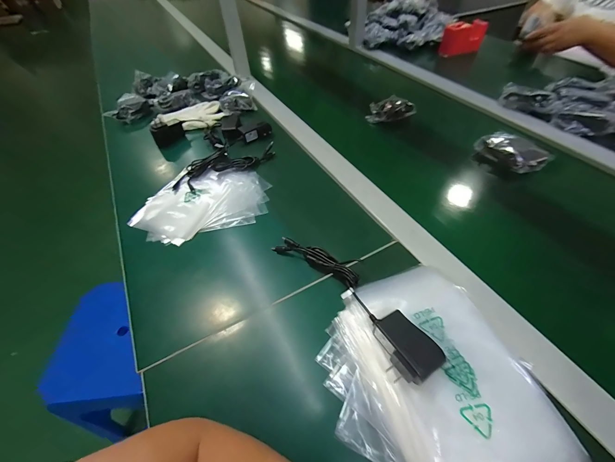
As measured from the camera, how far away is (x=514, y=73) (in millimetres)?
956

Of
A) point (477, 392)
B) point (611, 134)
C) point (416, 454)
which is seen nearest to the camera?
point (416, 454)

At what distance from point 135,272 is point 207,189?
20.1 cm

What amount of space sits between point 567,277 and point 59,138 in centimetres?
113.5

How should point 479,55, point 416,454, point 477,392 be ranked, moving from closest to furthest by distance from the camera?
point 416,454
point 477,392
point 479,55

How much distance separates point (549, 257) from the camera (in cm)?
49.5

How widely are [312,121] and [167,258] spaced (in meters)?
0.92

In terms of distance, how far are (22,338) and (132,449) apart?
64.11 inches

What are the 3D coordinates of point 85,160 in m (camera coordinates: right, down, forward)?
(-0.684, -0.217, 0.889)

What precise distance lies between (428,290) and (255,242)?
1.270 ft

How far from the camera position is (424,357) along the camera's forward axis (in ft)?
1.01

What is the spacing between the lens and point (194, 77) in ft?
2.79

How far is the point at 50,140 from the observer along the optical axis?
0.71 m

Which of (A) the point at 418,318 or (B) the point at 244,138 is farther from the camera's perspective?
(B) the point at 244,138

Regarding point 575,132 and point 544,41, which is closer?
point 575,132

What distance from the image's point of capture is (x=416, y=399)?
0.984 feet

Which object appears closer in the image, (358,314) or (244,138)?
(358,314)

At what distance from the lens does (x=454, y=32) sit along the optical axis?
0.90 metres

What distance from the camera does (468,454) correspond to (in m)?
0.27

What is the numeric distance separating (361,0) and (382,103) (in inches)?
19.85

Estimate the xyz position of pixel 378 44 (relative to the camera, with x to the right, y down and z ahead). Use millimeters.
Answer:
(247, -647, 999)

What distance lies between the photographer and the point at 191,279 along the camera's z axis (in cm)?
56.9

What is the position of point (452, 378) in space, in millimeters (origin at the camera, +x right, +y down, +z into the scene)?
(158, 161, 314)
